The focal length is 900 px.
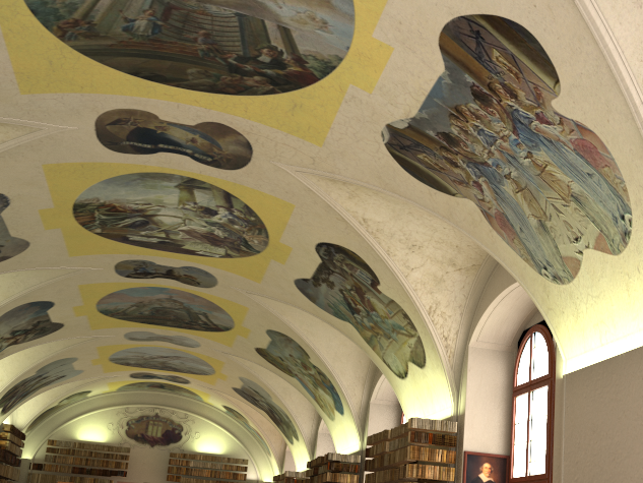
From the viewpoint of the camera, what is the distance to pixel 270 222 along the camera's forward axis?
17064 mm

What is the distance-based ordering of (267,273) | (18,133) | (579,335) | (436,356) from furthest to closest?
(267,273) → (436,356) → (18,133) → (579,335)

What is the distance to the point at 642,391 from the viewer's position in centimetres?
975

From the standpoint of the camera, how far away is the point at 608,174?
9.65m

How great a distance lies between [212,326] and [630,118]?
19.0m

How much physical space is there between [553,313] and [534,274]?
23.2 inches

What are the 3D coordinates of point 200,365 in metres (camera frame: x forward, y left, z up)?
(32.63, 4.36, -4.49)

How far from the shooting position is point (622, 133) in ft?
29.9

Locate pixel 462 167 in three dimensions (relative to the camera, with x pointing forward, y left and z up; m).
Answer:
(11.84, -1.86, 0.97)

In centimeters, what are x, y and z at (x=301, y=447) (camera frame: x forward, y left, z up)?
(3214, 74, -743)

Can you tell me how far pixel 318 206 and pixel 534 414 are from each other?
16.8 feet

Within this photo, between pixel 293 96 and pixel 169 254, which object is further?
pixel 169 254

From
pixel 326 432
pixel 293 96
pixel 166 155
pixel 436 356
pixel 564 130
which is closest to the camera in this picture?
pixel 564 130

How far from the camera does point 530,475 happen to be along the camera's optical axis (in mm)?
14749

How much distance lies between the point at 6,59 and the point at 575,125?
23.6ft

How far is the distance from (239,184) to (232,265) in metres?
4.81

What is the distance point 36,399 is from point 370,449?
72.4 ft

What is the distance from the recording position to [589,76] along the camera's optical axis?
353 inches

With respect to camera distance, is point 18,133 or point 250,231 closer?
point 18,133

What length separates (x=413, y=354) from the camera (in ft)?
57.7

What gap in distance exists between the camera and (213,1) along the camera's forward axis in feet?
35.3

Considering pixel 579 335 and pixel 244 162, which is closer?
pixel 579 335

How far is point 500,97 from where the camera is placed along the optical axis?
33.5 ft
